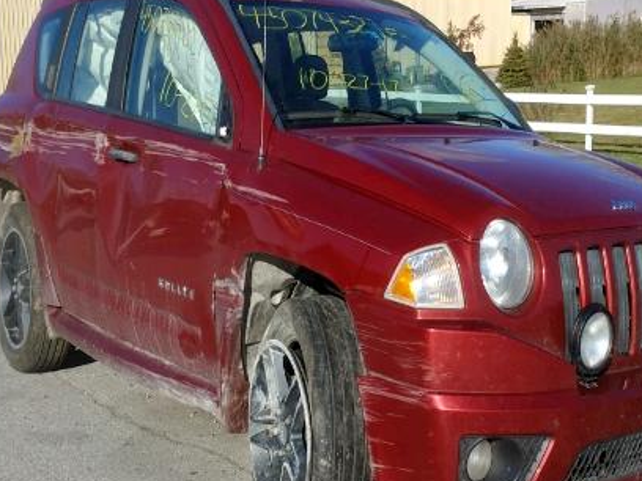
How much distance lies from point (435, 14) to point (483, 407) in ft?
170

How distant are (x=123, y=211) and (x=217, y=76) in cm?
80

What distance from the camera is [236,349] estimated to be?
14.5 feet

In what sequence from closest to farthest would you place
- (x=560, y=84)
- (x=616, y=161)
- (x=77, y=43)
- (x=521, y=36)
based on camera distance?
(x=616, y=161) < (x=77, y=43) < (x=560, y=84) < (x=521, y=36)

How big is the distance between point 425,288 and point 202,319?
4.22 feet

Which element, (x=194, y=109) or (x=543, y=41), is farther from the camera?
(x=543, y=41)

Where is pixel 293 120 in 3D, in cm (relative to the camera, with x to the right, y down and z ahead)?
(-11, -46, 445)

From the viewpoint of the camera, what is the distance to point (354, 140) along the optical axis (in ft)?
14.1

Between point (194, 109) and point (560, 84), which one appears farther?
point (560, 84)

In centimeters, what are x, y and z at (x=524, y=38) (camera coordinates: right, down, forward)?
(1046, -1039, 5894)

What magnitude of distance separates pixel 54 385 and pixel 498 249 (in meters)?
3.56

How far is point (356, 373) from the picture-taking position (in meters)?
3.78

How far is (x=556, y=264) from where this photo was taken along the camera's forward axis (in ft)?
11.8

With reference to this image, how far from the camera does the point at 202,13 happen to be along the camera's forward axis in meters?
4.84

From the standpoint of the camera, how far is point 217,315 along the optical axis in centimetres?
445

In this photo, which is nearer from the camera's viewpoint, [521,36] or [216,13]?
[216,13]

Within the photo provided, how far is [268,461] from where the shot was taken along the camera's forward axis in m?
4.24

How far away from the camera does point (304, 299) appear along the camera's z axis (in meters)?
4.01

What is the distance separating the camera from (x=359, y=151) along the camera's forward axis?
13.5 feet

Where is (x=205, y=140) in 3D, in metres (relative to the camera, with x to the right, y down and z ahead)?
(-0.46, -0.40, 4.63)

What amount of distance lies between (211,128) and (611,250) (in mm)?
1728

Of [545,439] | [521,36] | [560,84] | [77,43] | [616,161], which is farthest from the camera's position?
[521,36]

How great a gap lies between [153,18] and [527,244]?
2.39 meters
